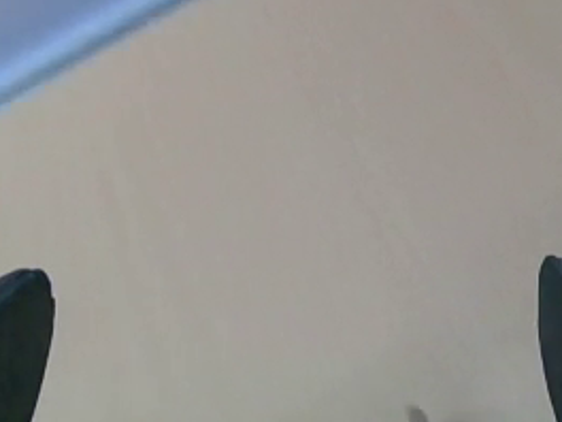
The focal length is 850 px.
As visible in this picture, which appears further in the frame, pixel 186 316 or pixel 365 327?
pixel 186 316

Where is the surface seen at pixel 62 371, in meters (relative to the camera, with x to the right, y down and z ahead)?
(-0.099, 0.073, 0.392)

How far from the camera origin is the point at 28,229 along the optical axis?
44.5cm

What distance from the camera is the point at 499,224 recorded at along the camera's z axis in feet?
1.144

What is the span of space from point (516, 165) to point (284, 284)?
113 mm

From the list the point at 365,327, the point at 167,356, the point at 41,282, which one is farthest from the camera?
the point at 167,356

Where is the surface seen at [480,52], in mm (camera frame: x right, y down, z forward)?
(96, -76, 397)

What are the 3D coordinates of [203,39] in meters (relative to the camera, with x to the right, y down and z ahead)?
(-0.043, -0.096, 0.470)

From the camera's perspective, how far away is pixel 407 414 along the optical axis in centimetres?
32.3

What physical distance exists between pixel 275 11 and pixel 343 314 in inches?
7.44

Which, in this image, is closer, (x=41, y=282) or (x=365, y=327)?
(x=41, y=282)

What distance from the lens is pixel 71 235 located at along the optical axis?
432mm

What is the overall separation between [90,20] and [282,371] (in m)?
0.272

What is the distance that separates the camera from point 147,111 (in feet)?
1.499

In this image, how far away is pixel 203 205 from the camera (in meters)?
0.411

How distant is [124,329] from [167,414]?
0.050 metres

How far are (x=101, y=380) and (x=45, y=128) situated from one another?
0.165m

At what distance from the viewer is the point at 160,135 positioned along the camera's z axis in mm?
444

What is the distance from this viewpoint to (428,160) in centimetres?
37.7

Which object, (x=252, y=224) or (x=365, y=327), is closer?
(x=365, y=327)

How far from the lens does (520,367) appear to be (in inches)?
12.44

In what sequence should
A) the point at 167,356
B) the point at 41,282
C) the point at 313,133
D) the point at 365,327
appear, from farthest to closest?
the point at 313,133
the point at 167,356
the point at 365,327
the point at 41,282
